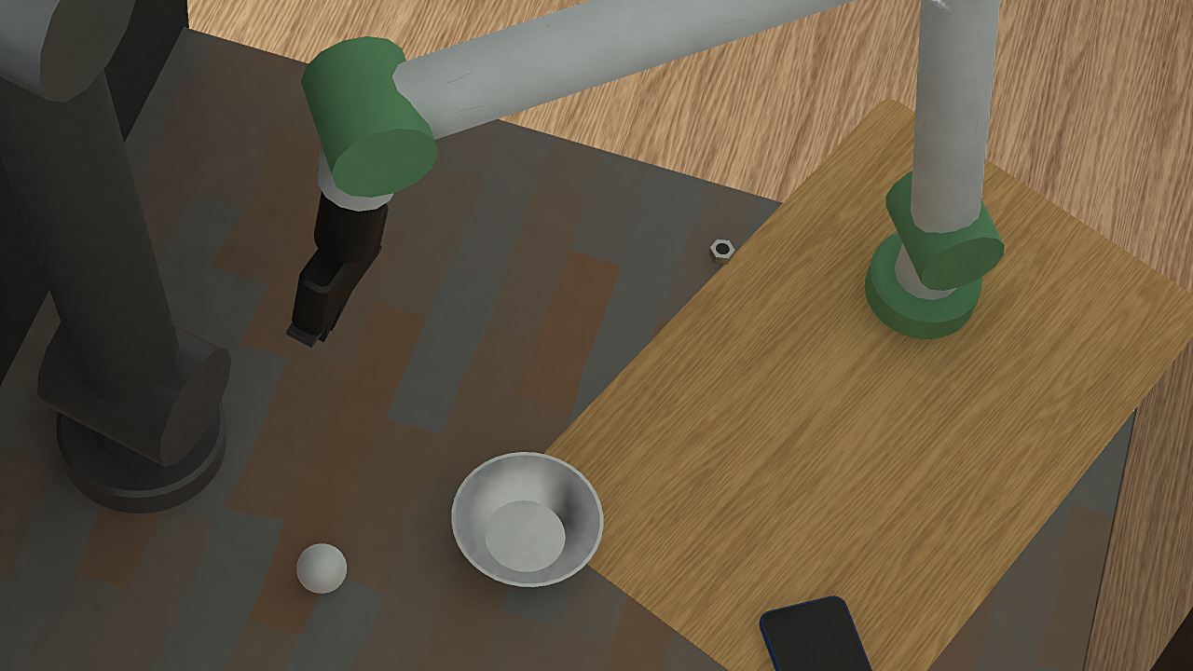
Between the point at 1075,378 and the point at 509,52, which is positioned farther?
the point at 1075,378

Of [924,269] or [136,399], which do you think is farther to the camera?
[924,269]

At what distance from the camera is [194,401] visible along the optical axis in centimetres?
192.5

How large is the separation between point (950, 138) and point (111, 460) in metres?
0.72

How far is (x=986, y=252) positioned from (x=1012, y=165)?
1168 mm

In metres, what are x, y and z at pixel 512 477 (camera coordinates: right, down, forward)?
(-0.069, 0.117, 2.028)

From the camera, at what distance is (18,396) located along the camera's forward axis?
2.05m

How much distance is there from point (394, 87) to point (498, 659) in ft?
1.68

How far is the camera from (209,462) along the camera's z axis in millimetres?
1994

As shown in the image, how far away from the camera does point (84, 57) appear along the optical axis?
1.46 m

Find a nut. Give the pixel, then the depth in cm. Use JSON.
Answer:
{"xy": [721, 246], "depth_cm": 218.7}

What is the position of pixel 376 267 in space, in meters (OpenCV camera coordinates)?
(-0.192, -0.059, 2.148)

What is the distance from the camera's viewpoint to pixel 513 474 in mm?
2028

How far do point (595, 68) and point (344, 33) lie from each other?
1.58 meters

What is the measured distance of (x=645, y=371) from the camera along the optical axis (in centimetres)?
211.6

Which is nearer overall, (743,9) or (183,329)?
(743,9)

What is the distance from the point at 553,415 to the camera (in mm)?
2085

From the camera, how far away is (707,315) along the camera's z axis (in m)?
2.15
